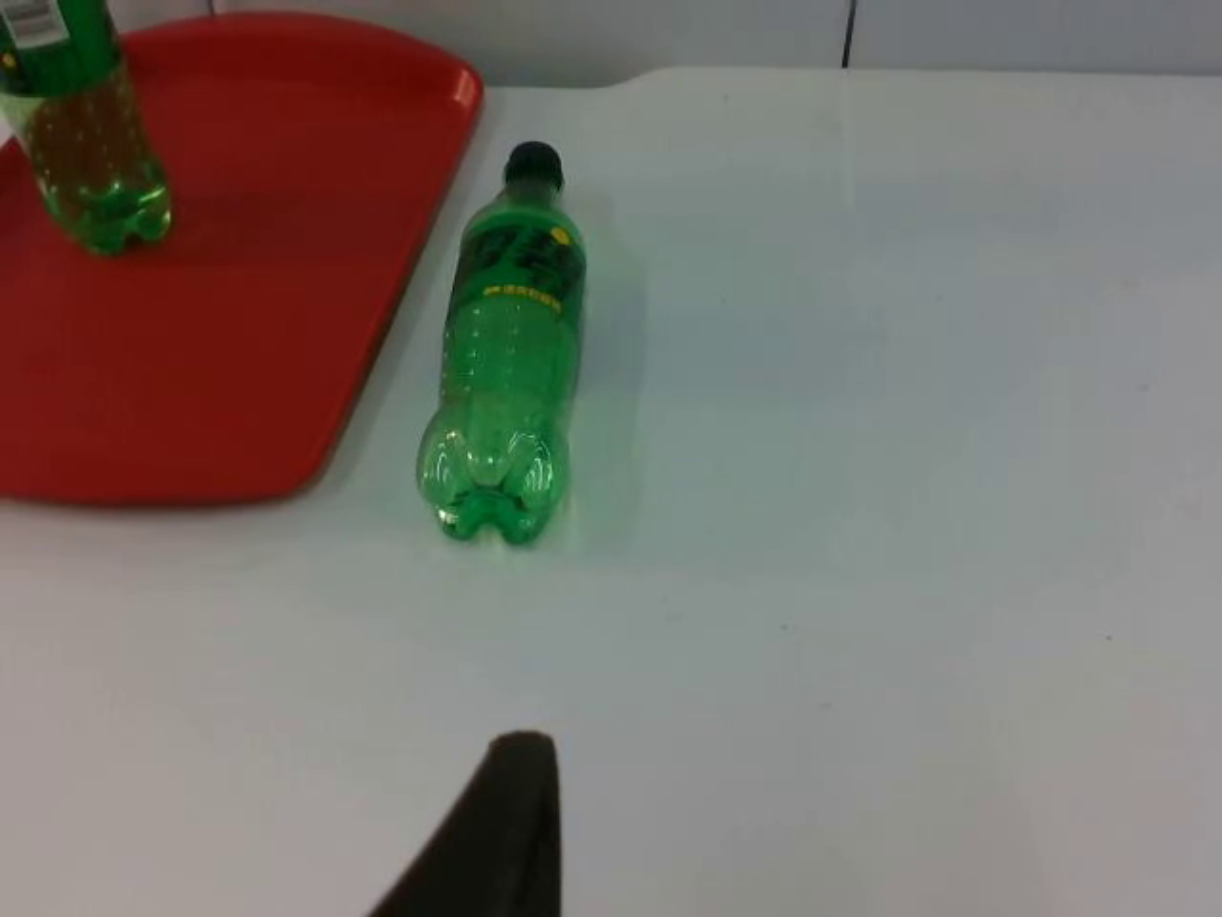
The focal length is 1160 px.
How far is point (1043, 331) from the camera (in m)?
0.568
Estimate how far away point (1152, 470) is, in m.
0.510
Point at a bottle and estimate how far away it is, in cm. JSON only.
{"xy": [493, 449], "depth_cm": 46.3}
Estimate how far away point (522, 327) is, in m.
0.501
